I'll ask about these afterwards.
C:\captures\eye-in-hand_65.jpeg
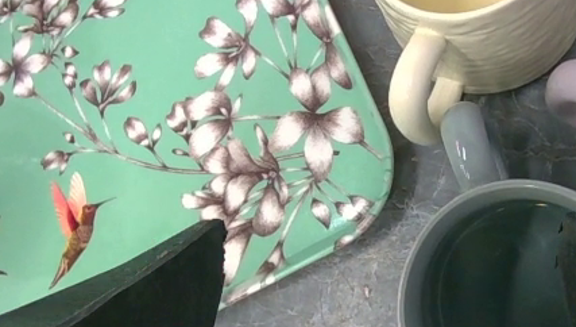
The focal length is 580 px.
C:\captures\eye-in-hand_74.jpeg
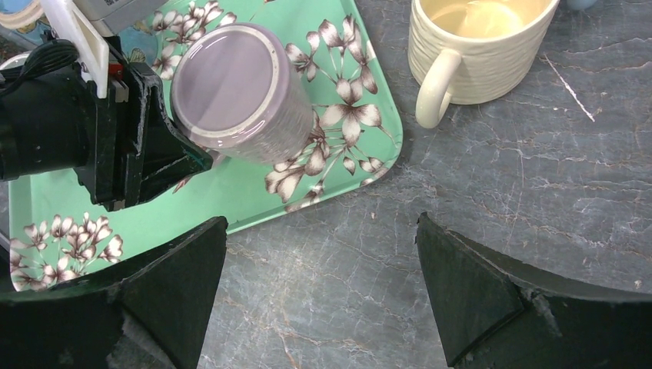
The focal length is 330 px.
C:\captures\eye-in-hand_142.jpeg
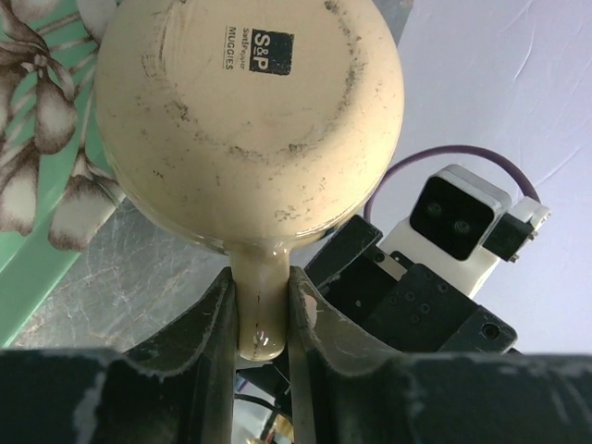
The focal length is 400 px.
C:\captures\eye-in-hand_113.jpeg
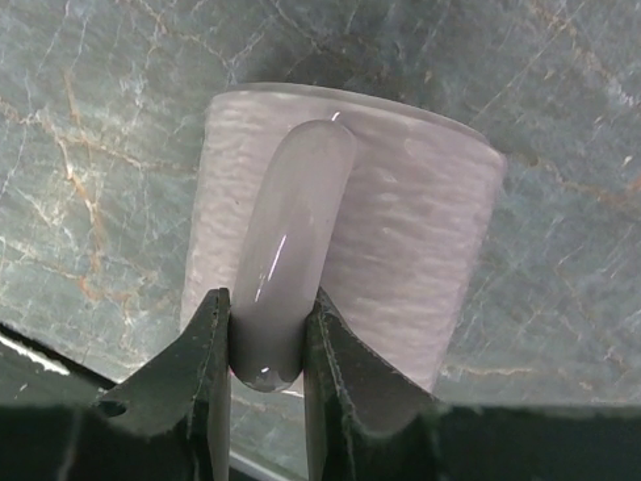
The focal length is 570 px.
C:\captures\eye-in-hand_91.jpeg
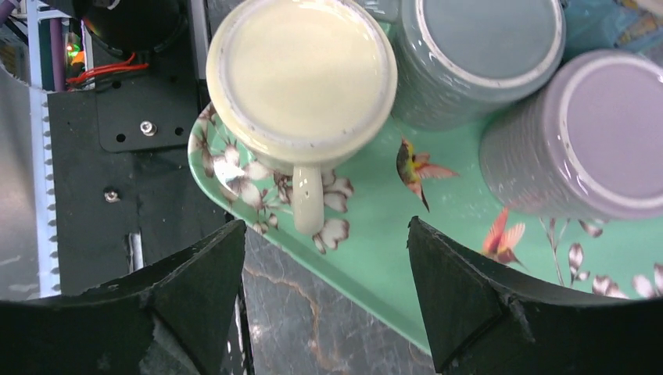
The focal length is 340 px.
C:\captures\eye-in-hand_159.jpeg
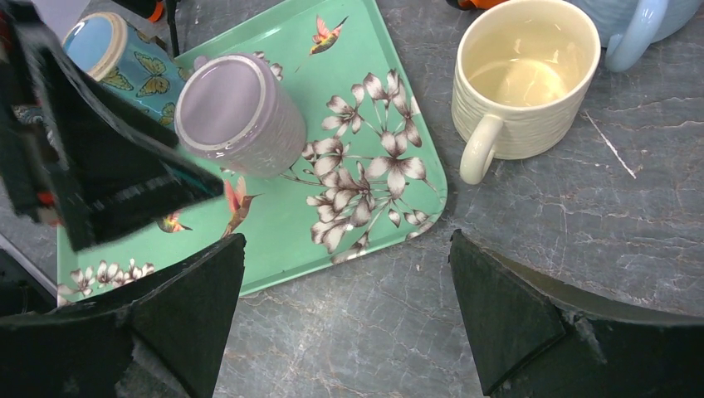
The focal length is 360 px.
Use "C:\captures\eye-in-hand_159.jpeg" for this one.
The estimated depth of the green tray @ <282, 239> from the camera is thirty-six centimetres.
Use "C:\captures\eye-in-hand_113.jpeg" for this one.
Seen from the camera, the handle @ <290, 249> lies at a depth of twelve centimetres.
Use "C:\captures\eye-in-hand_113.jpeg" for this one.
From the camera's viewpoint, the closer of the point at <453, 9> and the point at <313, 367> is the point at <313, 367>.
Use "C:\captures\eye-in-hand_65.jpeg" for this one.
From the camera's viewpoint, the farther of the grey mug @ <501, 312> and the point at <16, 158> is the point at <16, 158>.
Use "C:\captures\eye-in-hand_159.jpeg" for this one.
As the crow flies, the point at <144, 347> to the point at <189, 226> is thirty-four centimetres.
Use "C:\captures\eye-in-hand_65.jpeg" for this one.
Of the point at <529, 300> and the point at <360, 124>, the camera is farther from the point at <360, 124>.
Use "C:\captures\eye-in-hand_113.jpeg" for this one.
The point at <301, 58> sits twenty-three centimetres from the camera.
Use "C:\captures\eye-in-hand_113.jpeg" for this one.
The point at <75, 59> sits twenty-one centimetres from the camera.
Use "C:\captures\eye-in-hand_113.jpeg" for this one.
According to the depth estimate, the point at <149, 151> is twenty-three centimetres from the camera.
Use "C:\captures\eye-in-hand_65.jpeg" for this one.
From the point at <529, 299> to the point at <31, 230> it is thirty-one centimetres.
